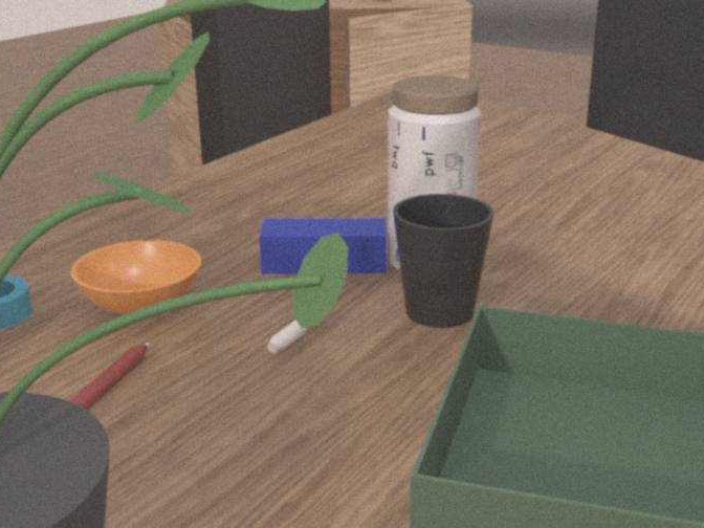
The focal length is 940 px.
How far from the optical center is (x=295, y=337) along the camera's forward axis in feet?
2.021

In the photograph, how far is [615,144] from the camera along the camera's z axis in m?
1.022

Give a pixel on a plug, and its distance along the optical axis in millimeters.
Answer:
(286, 337), 608 millimeters

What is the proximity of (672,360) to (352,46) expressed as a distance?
1223mm

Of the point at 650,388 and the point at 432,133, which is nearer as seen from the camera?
the point at 650,388

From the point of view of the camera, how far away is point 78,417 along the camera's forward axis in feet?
1.222

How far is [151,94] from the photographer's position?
0.937 feet

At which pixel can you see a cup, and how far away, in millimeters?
(441, 256), 607 millimeters

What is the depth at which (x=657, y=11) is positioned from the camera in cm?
66.4

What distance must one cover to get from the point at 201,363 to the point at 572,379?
232 millimetres

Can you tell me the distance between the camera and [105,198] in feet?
1.025

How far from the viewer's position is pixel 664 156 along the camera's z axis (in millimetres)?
980

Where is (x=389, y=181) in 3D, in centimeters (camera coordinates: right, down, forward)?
(2.8, -6.1, 70.0)

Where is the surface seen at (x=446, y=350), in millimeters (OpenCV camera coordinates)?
(62, 56, 610)

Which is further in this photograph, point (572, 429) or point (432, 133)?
point (432, 133)

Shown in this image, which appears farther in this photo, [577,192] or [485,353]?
[577,192]

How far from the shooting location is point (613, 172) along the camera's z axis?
935 millimetres

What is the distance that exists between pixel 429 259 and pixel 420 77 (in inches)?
6.36

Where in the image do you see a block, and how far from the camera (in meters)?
(304,234), 0.711 meters

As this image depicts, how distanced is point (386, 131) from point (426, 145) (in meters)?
0.417

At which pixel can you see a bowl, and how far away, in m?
(136,273), 0.700 m
